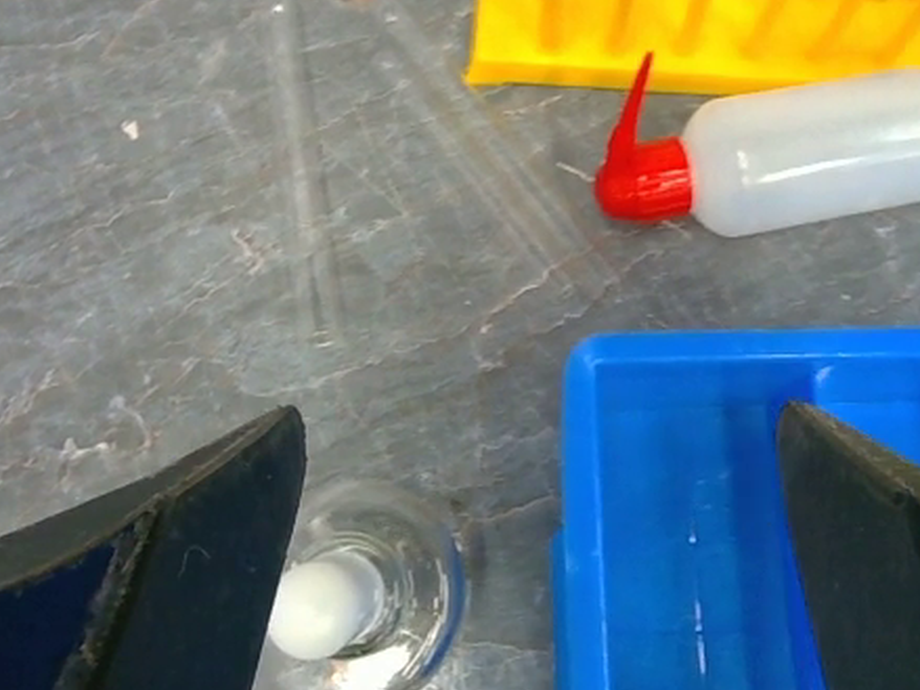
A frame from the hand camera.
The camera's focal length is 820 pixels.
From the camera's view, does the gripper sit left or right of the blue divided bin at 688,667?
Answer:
left
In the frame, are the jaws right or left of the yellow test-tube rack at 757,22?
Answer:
left
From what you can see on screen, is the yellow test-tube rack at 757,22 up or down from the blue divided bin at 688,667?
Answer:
up
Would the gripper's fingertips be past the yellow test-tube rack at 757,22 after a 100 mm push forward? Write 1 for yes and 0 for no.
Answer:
0
